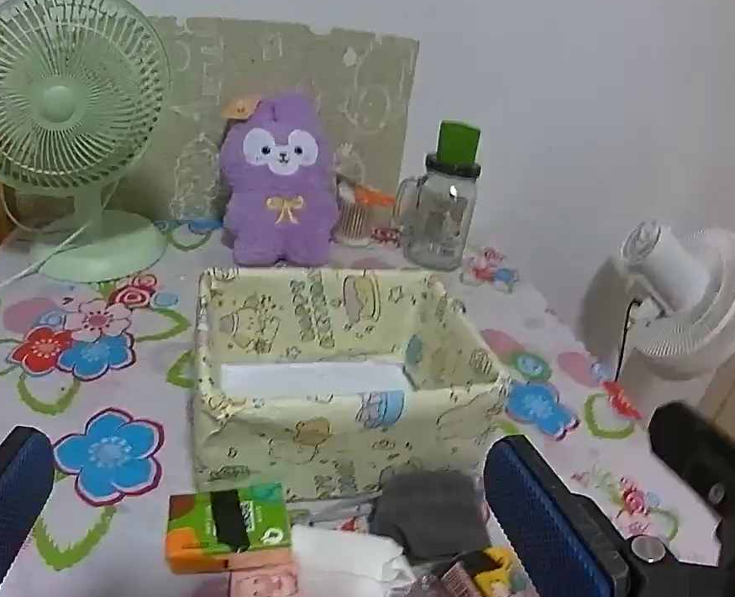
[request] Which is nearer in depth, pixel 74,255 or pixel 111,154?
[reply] pixel 111,154
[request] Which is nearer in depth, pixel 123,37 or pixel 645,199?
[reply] pixel 123,37
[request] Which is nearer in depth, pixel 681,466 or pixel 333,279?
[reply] pixel 681,466
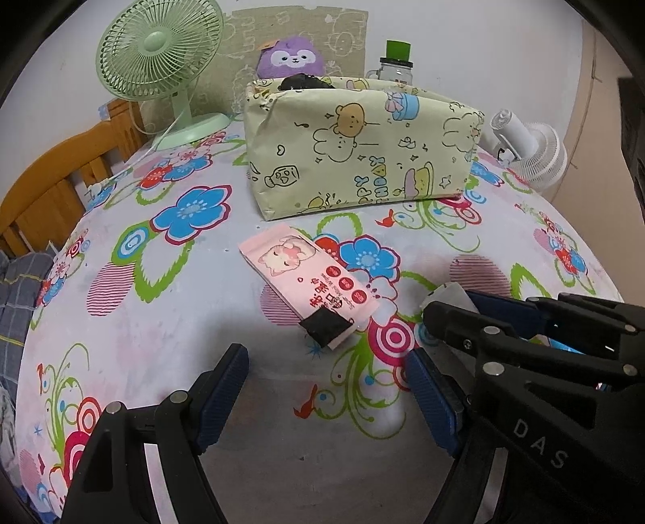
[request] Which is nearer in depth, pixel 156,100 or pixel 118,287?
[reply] pixel 118,287
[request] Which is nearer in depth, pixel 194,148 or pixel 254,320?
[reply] pixel 254,320
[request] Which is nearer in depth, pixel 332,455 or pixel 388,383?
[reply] pixel 332,455
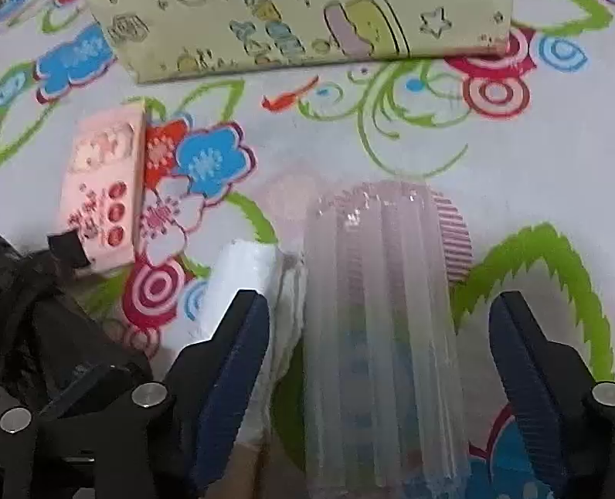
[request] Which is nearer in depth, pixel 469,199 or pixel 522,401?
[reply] pixel 522,401
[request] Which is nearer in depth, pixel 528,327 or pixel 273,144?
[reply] pixel 528,327
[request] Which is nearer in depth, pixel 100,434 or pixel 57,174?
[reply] pixel 100,434
